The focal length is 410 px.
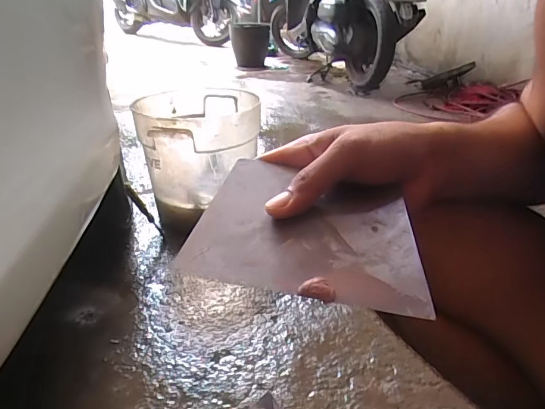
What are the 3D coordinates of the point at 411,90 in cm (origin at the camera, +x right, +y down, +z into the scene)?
(79.1, -64.7, 230.3)

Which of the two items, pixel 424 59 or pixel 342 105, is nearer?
pixel 342 105

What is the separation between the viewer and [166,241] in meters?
0.951

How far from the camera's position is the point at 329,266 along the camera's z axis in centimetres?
23.8

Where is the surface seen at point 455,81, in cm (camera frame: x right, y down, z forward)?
(94.2, -63.2, 208.2)

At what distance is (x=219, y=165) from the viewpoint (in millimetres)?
921

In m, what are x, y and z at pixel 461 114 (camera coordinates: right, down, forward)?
(0.843, -0.399, 1.804)

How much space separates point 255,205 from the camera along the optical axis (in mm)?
266

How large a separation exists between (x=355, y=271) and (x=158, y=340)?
569mm

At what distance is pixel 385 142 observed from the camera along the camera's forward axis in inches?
10.14

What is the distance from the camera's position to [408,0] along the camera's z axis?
1.744 metres

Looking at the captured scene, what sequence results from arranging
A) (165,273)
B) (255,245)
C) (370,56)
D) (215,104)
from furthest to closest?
(370,56) → (215,104) → (165,273) → (255,245)

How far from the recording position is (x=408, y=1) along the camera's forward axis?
5.710ft

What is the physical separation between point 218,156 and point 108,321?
0.400m

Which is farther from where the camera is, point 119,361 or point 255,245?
point 119,361

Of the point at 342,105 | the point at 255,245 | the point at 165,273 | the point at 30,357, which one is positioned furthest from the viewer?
the point at 342,105

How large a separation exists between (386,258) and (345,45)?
6.935ft

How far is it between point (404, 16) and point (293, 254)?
1.813 m

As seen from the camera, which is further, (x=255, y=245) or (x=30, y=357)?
(x=30, y=357)

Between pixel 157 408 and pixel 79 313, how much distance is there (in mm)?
274

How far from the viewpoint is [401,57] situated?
2.633 m

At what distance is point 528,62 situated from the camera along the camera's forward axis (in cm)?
185.4

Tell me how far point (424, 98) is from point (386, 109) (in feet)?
0.713
